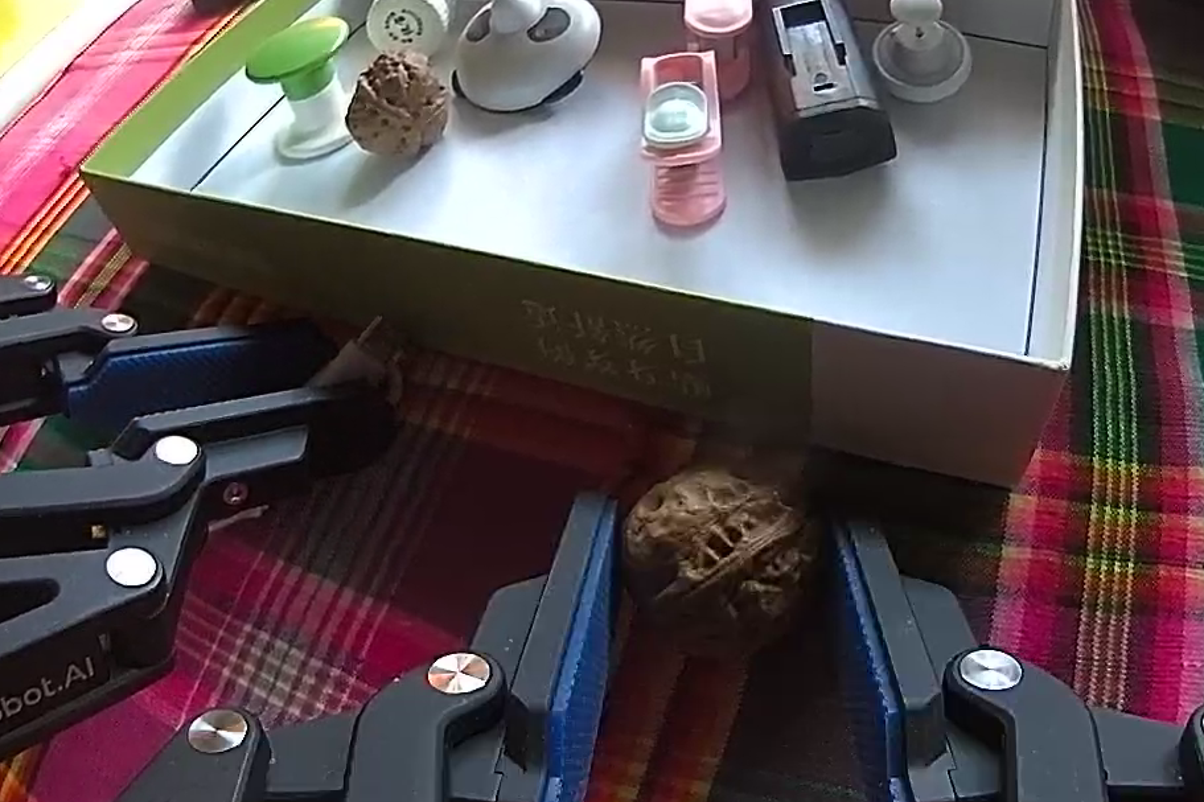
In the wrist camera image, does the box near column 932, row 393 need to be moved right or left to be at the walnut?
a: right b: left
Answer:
b
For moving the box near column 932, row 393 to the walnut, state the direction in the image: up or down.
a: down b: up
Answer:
a
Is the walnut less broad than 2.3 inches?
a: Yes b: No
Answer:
a
